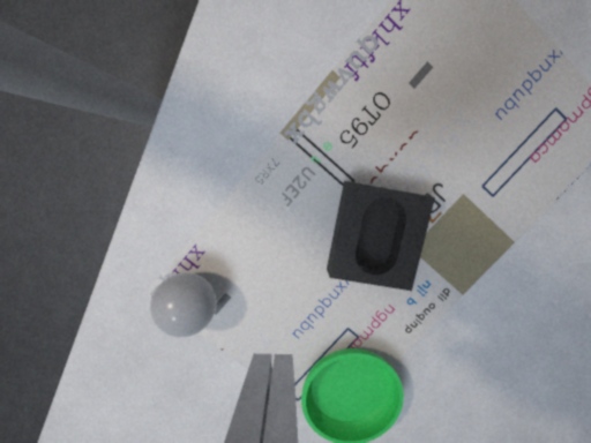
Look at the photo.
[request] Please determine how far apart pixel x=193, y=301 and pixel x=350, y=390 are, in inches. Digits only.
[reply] 7.6
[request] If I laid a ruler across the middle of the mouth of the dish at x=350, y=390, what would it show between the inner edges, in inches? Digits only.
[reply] 3.7
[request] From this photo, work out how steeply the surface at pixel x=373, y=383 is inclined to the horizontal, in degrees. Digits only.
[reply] 0
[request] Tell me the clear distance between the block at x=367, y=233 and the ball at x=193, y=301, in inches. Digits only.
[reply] 4.1
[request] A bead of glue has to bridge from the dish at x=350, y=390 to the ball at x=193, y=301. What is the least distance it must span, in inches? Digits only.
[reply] 4.3
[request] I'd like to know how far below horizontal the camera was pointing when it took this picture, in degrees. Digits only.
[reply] 80
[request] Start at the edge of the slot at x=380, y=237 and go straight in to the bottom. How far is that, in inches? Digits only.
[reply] 0.9
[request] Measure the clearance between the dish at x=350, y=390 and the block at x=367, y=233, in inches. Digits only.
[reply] 2.8
